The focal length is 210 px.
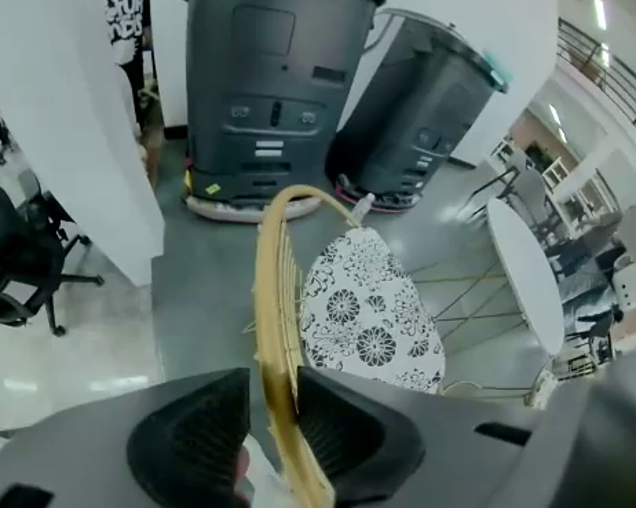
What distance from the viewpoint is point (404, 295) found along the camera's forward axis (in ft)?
1.718

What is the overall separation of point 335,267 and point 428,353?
0.325 metres

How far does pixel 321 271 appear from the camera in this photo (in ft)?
1.411

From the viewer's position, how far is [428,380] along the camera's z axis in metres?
0.430

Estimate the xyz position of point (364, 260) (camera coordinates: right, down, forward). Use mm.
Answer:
(106, 15, 484)

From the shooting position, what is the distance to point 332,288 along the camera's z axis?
0.437 metres

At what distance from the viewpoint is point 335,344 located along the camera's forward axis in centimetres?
39.5

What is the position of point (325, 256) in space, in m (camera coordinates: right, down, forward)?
(0.016, 0.006, 0.444)

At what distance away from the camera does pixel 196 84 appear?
420mm

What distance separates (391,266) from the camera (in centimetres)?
52.3

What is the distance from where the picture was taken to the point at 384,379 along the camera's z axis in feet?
1.349

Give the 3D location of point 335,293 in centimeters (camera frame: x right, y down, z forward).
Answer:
(3.7, 8.4, 43.7)

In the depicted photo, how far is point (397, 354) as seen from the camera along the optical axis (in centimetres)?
45.3
